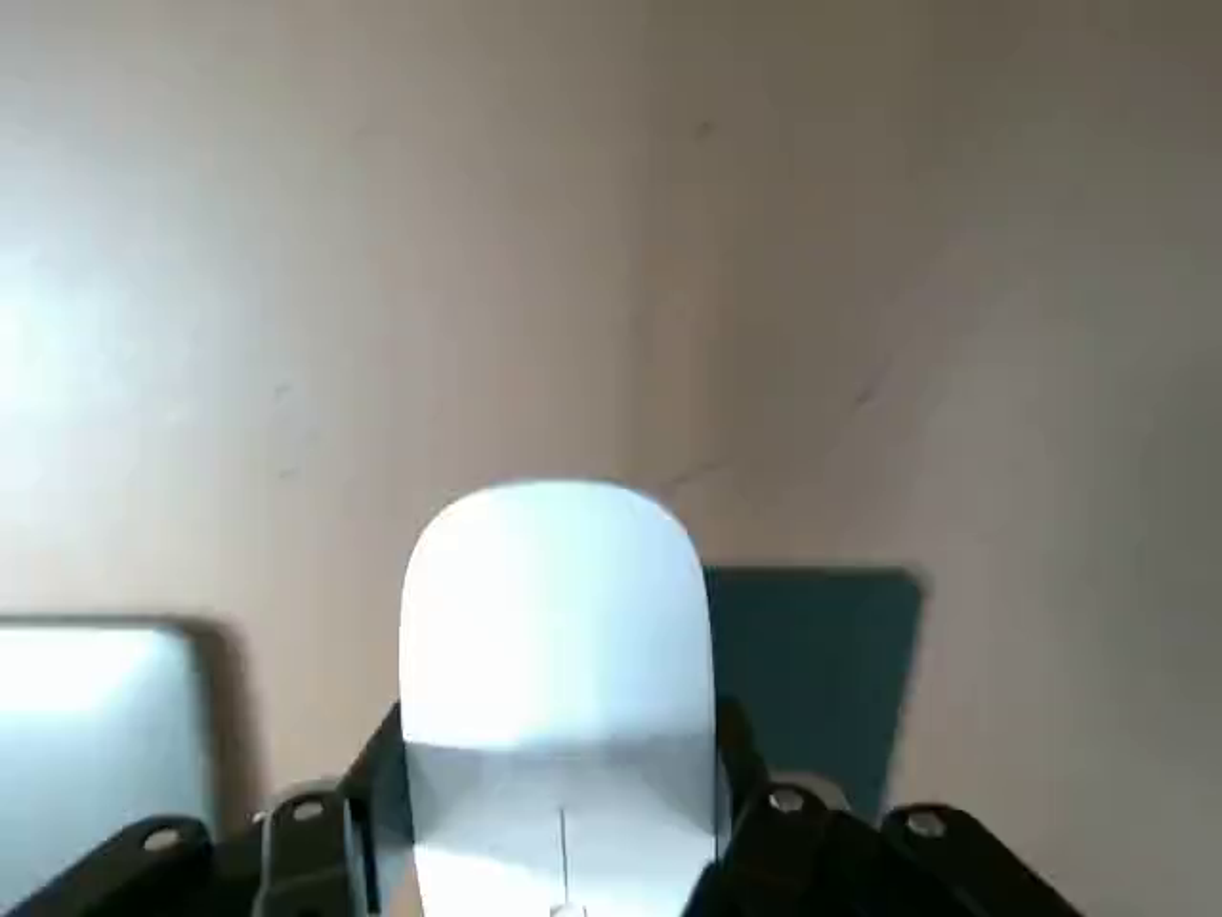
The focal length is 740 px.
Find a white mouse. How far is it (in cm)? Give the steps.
Pixel: (558, 648)
Edge pixels: (401, 699), (713, 699)
Apparent size = 713 - 401 = 312 px
True size ~ 5.6 cm
Depth = focal length * true size / apparent size = 740 * 5.6 / 312 = 13.3 cm
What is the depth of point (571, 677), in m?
0.133
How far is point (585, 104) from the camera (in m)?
0.219
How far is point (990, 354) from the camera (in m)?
0.253
